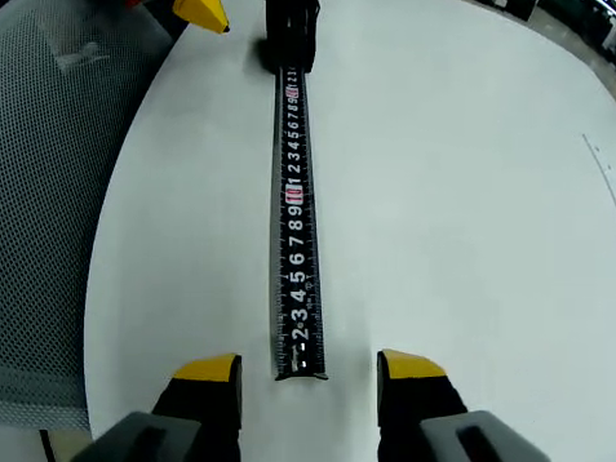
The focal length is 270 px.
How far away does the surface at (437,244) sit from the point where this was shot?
0.165 meters.
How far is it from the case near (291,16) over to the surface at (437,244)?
0.216 meters.
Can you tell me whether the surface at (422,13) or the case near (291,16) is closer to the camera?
The case near (291,16).
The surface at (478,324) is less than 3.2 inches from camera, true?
No.
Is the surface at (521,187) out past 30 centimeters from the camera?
No.
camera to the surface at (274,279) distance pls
0.153 meters.
